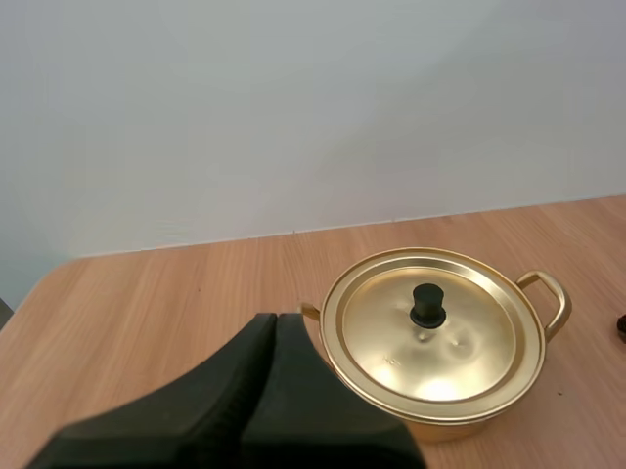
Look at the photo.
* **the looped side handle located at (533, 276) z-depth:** 12.2 inches
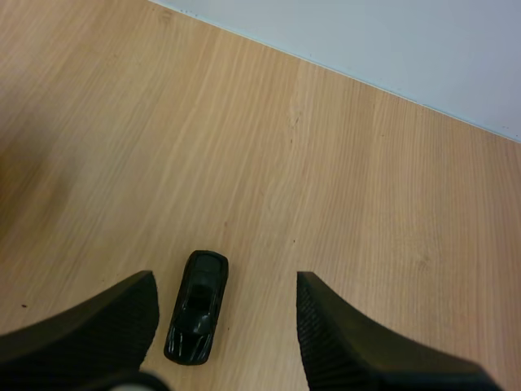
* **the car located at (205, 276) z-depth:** 7.6 inches
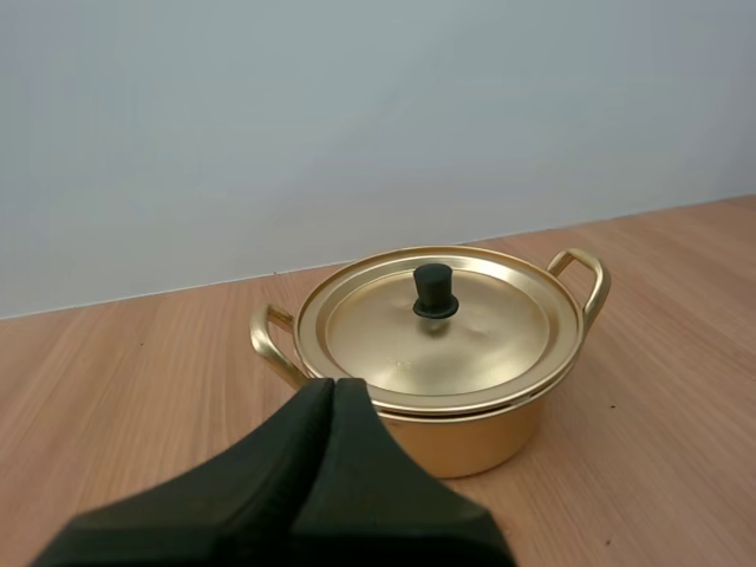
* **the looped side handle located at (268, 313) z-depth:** 10.6 inches
